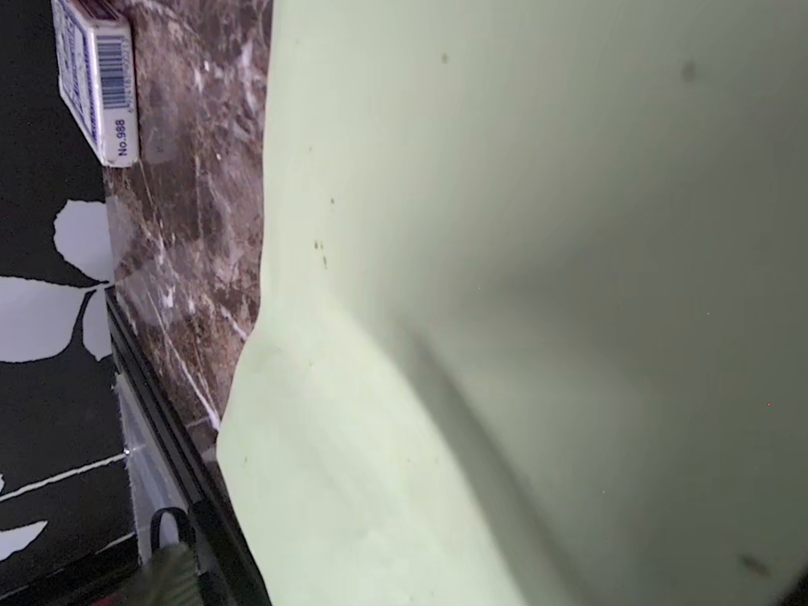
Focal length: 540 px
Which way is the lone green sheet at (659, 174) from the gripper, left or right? right
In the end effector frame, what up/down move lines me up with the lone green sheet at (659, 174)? 2.5 inches up
